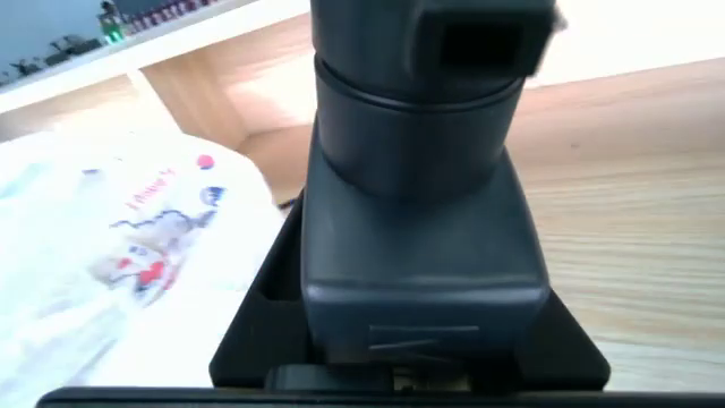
Q: What distance separates point 223,82 from the camera (cm)?
A: 52.1
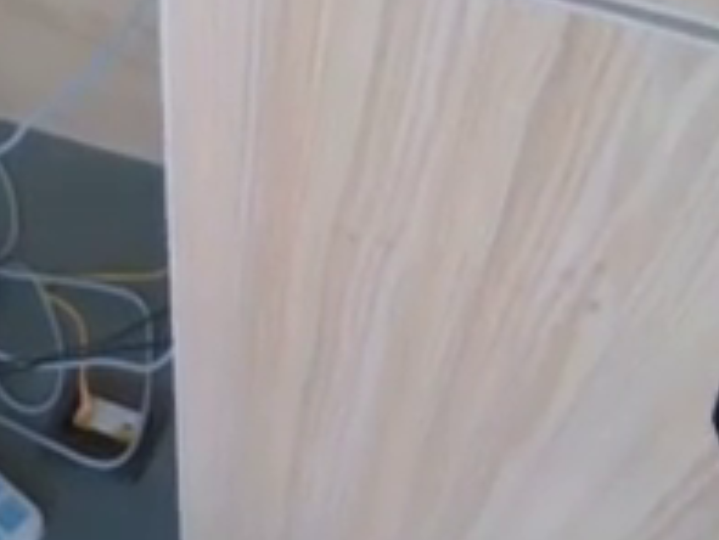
Q: What distance separates point 392,147 from the camera (cm)?
A: 54.6
